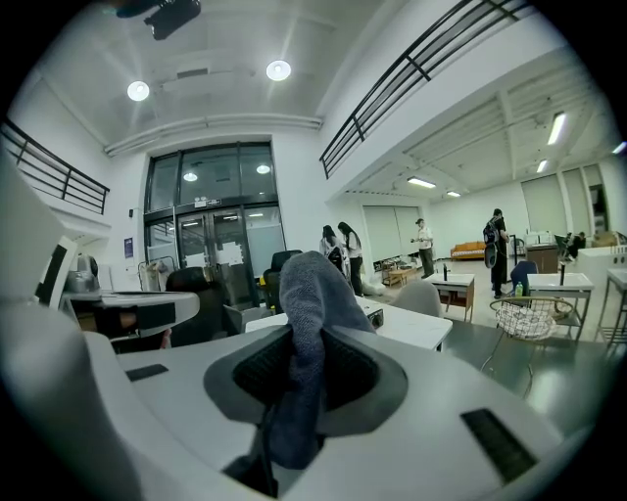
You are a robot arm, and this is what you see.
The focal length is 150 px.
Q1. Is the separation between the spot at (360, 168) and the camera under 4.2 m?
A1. yes

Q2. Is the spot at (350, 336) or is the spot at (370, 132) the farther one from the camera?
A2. spot at (370, 132)

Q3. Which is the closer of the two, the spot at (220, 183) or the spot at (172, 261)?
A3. spot at (172, 261)

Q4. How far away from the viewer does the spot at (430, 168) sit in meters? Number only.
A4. 2.56

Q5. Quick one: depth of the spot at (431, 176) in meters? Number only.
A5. 2.96

